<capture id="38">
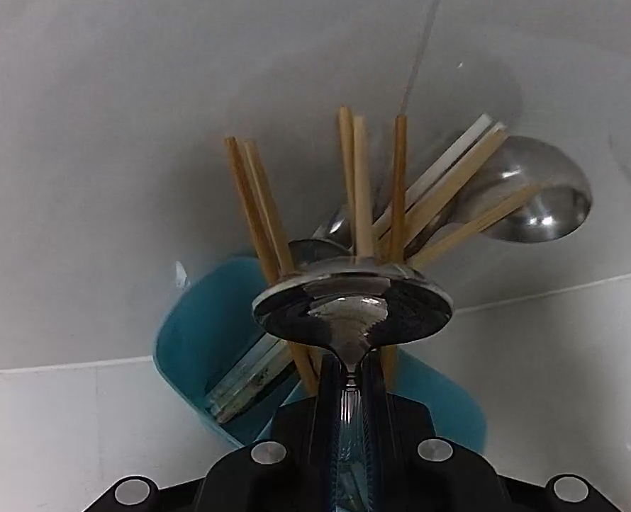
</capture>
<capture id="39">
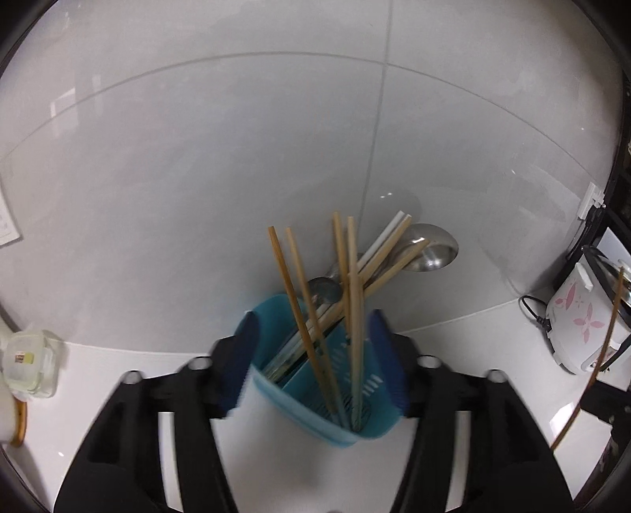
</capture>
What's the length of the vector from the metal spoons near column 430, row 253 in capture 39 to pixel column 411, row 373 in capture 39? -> Looks like 11.7 centimetres.
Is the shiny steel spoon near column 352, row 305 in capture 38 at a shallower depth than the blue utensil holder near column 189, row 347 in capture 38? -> Yes
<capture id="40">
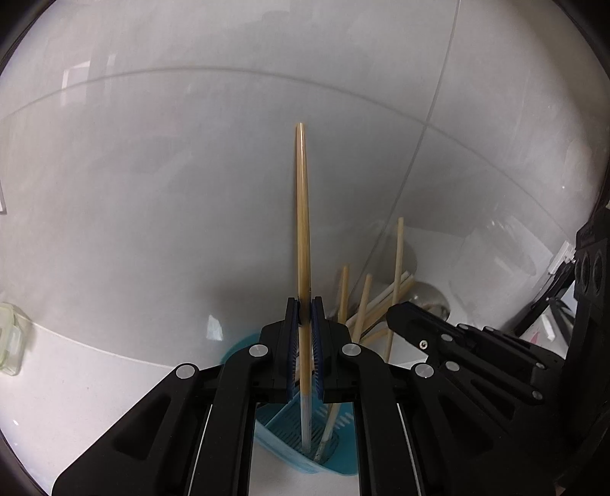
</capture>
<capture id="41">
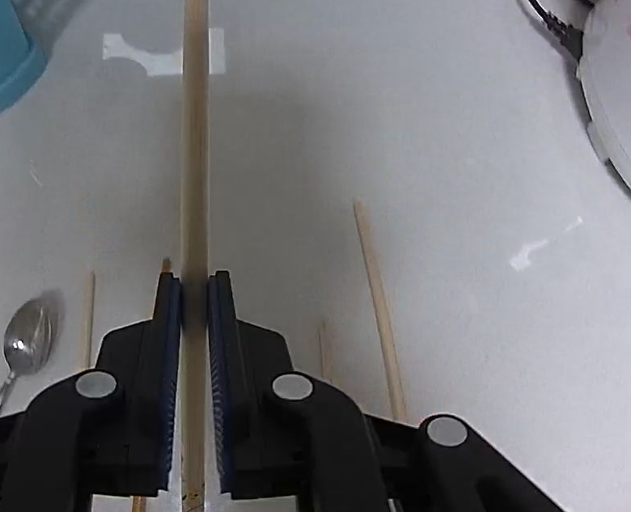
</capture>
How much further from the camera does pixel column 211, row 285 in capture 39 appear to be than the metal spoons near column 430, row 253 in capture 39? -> Estimated 5.0 centimetres.
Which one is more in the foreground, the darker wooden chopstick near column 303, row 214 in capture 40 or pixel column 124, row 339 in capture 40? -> The darker wooden chopstick near column 303, row 214 in capture 40 sits closer.
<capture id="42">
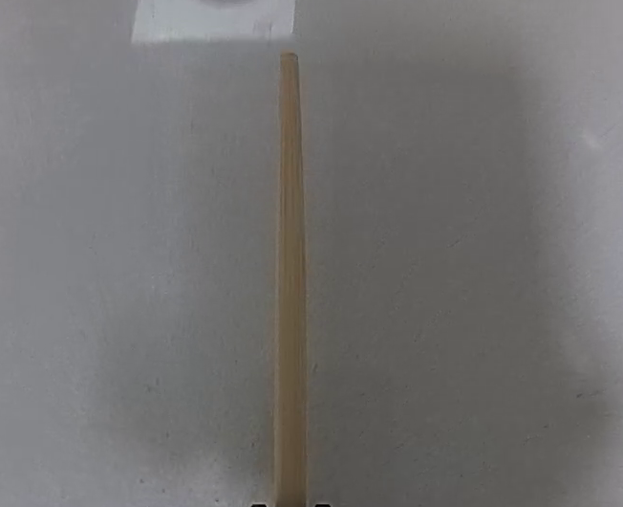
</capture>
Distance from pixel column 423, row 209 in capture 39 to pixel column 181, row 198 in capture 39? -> About 20.0 centimetres apart.
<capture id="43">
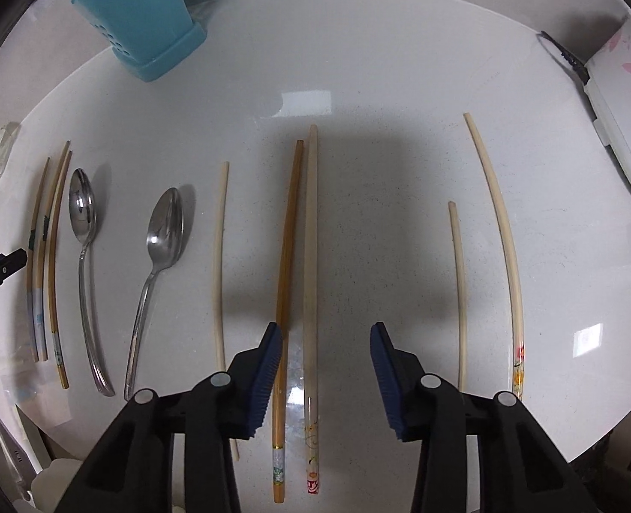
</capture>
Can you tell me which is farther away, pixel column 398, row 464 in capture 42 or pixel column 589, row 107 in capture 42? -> Pixel column 589, row 107 in capture 42 is farther.
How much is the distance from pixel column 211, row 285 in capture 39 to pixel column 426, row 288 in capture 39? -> Roughly 25.0 centimetres in a straight line.
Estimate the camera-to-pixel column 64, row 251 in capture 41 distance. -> Estimated at 28.3 centimetres.
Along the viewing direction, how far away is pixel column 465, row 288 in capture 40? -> Roughly 23.9 centimetres from the viewpoint.
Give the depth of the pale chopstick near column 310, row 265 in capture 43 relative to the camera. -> Somewhere near 14.3 centimetres.
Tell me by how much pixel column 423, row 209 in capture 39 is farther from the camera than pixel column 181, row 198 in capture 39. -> Depth difference is 4.3 centimetres.
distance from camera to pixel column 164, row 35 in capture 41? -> 33.3 centimetres from the camera.
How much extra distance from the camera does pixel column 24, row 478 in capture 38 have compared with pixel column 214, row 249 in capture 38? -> It's 3.5 centimetres farther away.
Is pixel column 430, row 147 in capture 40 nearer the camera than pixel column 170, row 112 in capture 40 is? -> No
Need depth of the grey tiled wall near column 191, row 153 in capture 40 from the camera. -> It's 11.4 centimetres away.
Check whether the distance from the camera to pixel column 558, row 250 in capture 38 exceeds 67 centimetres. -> No
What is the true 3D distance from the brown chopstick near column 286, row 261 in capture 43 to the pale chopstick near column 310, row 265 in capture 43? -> Around 1.3 centimetres, point to point.
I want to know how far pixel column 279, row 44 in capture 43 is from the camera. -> Approximately 16.8 centimetres.
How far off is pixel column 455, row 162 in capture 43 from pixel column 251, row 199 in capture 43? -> The distance is about 13.1 centimetres.
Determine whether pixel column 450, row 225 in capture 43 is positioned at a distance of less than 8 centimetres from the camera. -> No
